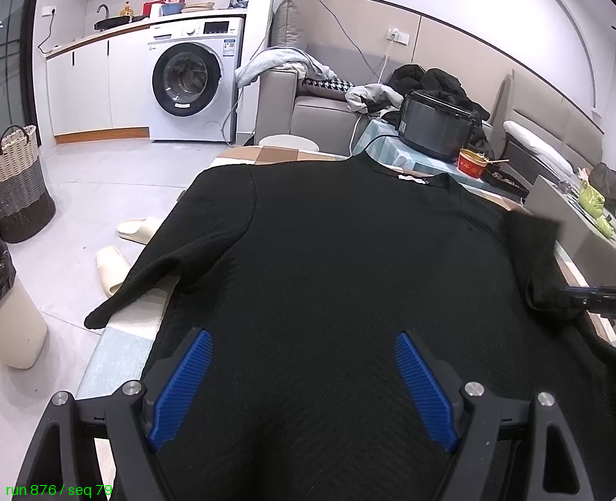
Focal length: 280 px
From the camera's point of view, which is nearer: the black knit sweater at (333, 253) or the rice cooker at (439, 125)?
The black knit sweater.
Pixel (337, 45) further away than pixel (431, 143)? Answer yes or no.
Yes.
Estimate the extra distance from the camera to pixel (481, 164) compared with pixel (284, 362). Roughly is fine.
74 cm.
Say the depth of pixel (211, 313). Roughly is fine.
21 cm.
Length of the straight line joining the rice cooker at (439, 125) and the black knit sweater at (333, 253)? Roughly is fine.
100 cm.
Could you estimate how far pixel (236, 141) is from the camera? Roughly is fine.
190 cm.
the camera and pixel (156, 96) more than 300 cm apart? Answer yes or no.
No.
